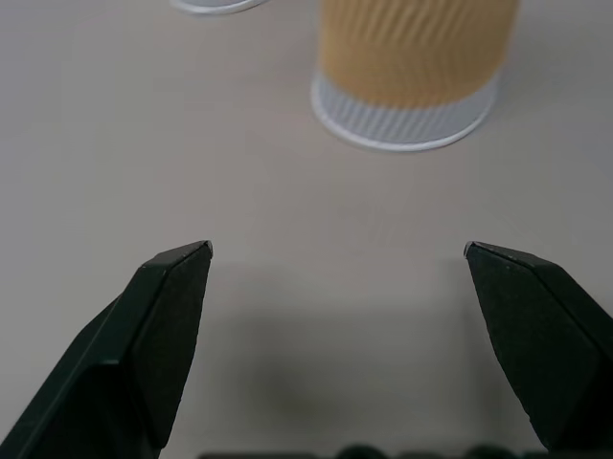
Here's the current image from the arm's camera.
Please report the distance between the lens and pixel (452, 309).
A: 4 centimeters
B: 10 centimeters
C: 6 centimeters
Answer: B
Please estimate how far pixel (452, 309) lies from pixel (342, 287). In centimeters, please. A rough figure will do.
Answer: 3 centimeters
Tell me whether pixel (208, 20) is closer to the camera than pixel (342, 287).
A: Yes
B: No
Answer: B
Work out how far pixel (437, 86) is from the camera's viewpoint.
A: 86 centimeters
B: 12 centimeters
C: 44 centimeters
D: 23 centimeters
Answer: B
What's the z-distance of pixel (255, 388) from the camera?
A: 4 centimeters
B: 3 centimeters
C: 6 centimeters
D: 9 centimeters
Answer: D
